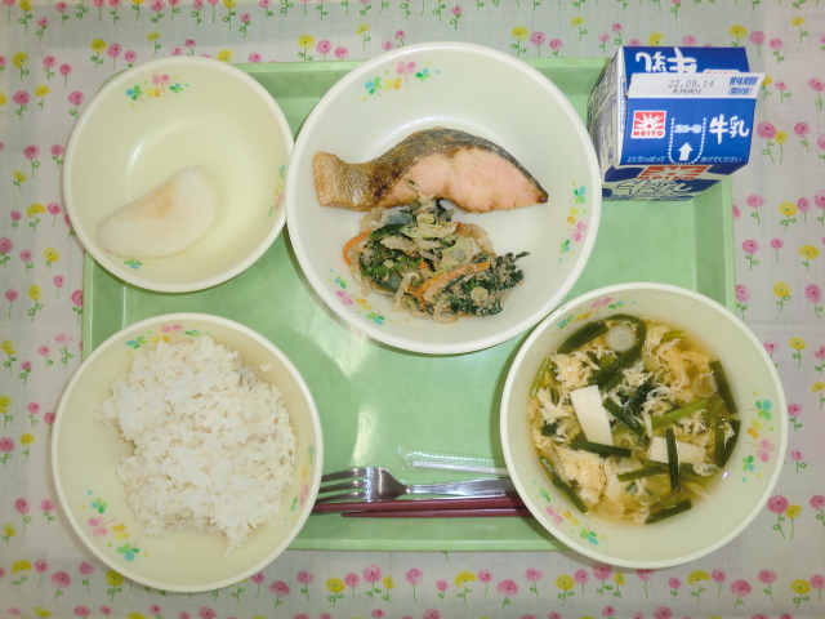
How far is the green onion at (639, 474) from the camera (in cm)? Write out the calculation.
Edges: (617, 478), (667, 467)
True size: about 2.4 cm
Size in the image = sqrt((667 - 617)^2 + (478 - 467)^2) = 51 px
Focal length: about 620 px
Distance from the camera = focal length * true size / size in the image = 620 * 2.4 / 51 = 29.2 cm
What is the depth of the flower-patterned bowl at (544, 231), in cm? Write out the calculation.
Edges: (285, 199), (600, 199)
True size: about 16.9 cm
Size in the image = 600 - 285 = 315 px
Distance from the camera = focal length * true size / size in the image = 620 * 16.9 / 315 = 33.3 cm
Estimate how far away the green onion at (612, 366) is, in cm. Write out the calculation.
Edges: (594, 384), (640, 347)
True size: about 3.0 cm
Size in the image = sqrt((640 - 594)^2 + (384 - 347)^2) = 59 px
Distance from the camera = focal length * true size / size in the image = 620 * 3.0 / 59 = 31.5 cm
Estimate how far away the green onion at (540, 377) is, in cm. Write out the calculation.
Edges: (549, 357), (532, 396)
True size: about 2.1 cm
Size in the image = sqrt((549 - 532)^2 + (396 - 357)^2) = 43 px
Distance from the camera = focal length * true size / size in the image = 620 * 2.1 / 43 = 30.3 cm
